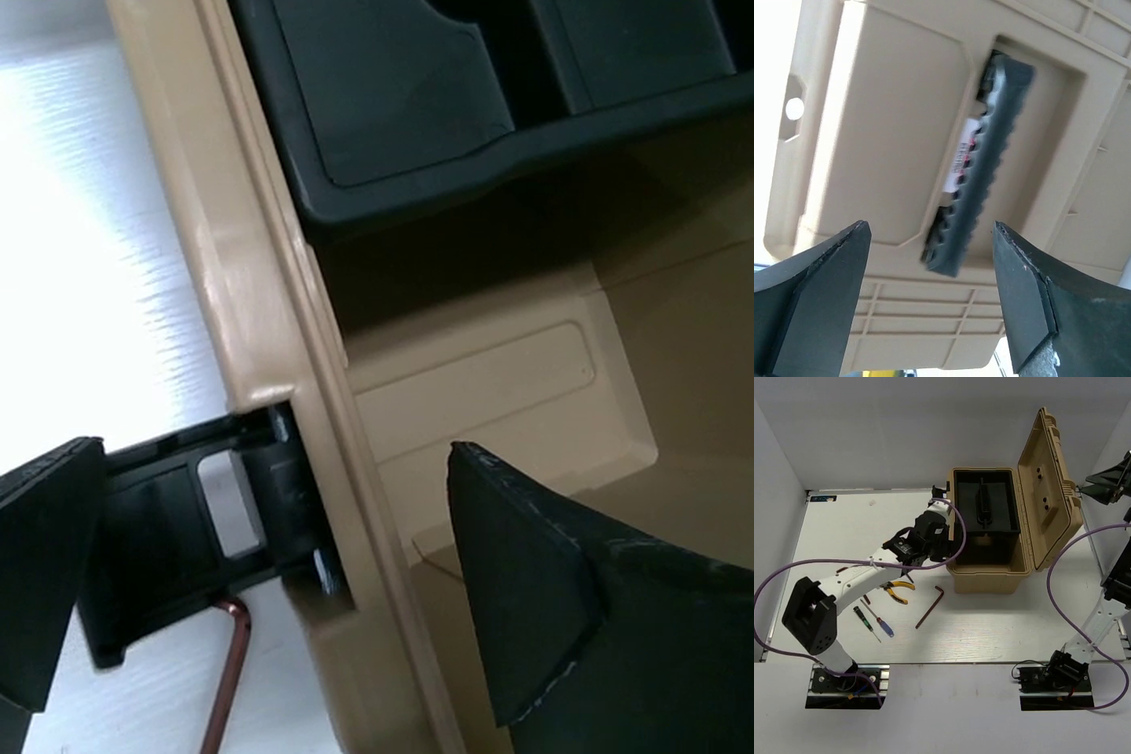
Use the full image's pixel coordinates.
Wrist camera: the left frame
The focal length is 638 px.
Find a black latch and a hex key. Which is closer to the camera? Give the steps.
Black latch: at (196, 531), depth ≈ 17.5 cm
Hex key: at (222, 686), depth ≈ 29.5 cm
Comparison: 17.5 < 29.5
Answer: black latch
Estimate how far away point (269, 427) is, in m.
0.16
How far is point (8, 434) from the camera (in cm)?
28.9
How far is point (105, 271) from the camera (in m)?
0.30
